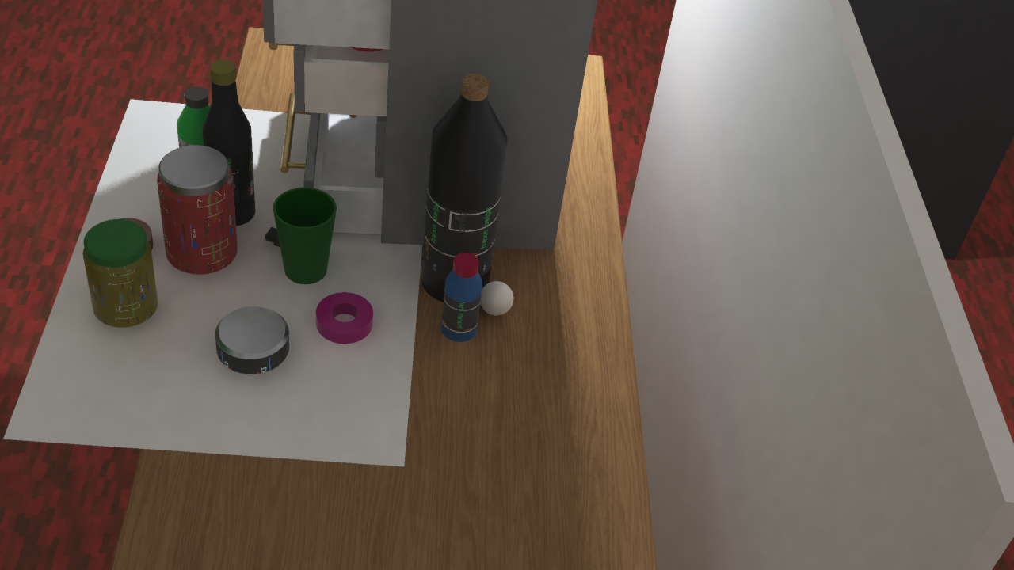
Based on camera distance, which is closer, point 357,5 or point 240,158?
point 357,5

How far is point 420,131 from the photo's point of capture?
5.027 ft

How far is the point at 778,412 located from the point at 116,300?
762mm

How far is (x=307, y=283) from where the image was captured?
158.8 centimetres

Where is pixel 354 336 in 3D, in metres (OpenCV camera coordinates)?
(-0.184, 0.062, 1.519)

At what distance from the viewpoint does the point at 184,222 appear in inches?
59.65

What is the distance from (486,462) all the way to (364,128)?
1.996 ft

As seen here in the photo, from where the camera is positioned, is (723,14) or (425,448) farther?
(723,14)

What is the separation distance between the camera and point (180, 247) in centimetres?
154.7

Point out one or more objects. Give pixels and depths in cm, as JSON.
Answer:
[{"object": "bottle", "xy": [463, 186], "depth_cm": 145.6}, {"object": "cup", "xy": [305, 242], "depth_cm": 152.8}]

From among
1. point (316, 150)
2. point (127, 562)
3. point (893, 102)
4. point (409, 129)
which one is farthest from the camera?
point (893, 102)

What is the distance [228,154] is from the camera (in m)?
1.569

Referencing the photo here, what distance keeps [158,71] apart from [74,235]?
594 millimetres

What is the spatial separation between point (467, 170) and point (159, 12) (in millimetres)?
2024

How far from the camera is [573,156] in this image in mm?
1832

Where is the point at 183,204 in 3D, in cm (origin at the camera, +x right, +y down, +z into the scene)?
(-38.4, -9.5, 149.5)

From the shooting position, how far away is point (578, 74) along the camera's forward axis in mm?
1485

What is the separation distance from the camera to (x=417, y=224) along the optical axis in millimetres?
1638
